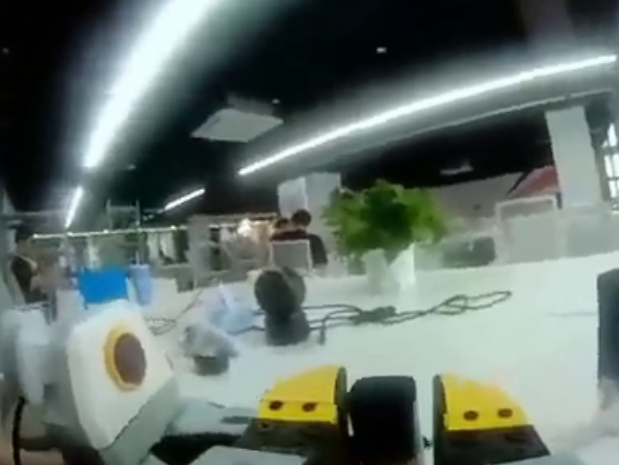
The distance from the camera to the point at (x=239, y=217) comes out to 5.22 metres.
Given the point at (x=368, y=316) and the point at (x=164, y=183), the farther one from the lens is the point at (x=164, y=183).
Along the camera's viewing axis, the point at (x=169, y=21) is 2.07 metres out.
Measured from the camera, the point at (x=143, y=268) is 1.29 metres away.
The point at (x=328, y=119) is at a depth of 4.26 metres.
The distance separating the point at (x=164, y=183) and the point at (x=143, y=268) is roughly 4.68 metres.
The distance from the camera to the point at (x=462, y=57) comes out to 2.85 metres.
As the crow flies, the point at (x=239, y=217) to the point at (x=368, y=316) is 4.73 metres.
